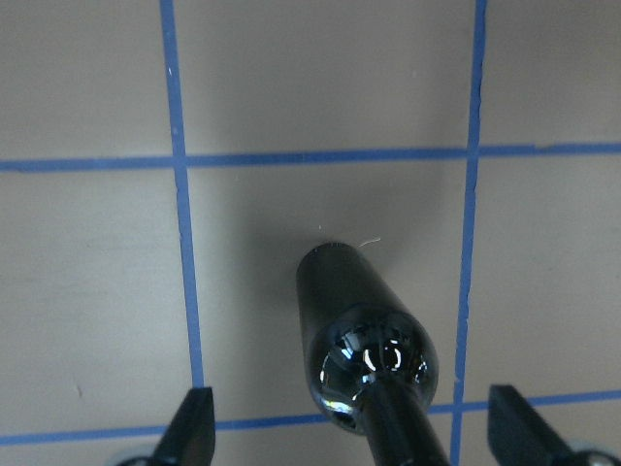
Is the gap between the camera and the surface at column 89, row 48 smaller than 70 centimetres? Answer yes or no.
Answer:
yes
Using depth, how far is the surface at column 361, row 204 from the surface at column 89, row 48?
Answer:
24.1 centimetres
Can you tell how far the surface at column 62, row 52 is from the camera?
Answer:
33.4 centimetres
